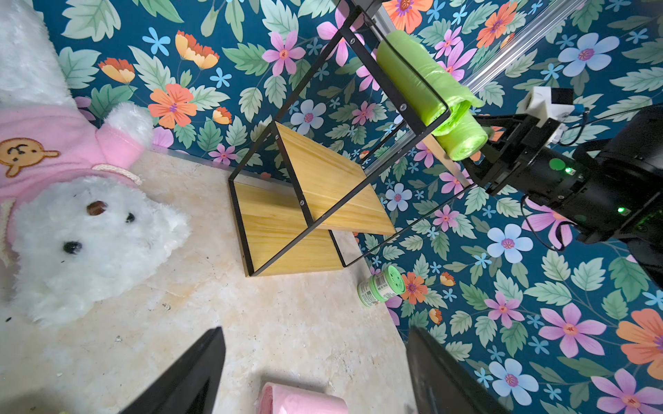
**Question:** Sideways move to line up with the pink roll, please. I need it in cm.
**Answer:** 2.5 centimeters left

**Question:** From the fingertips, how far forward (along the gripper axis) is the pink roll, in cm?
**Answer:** 11.0 centimeters

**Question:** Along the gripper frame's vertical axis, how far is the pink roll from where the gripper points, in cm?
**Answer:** 27.2 centimeters down

